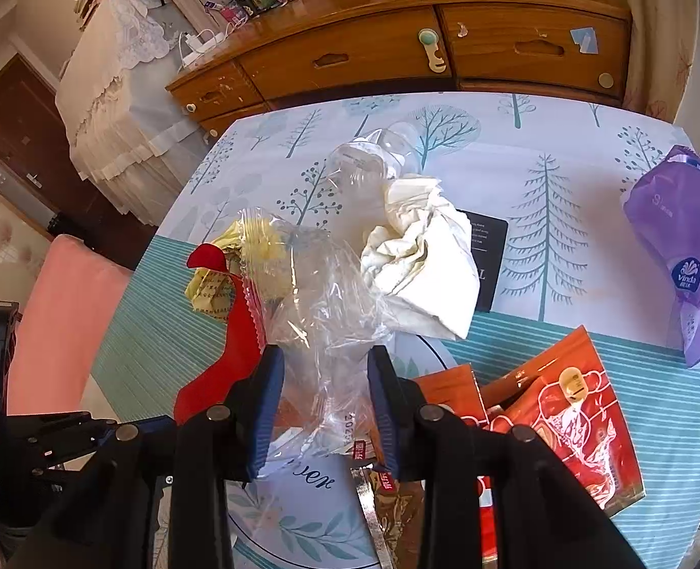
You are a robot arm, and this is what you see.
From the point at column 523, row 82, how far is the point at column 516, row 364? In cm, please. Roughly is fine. Roughly 52 cm
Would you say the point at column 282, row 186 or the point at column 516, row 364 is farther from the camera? The point at column 282, row 186
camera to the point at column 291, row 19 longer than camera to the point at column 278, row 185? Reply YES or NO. YES
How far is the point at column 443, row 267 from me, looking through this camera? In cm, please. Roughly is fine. Roughly 15 cm
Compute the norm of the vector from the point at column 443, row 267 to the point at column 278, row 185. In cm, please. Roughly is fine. Roughly 24 cm
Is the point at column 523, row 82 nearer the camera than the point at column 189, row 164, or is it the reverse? The point at column 523, row 82
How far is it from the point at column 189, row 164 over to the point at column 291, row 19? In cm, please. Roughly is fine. Roughly 72 cm
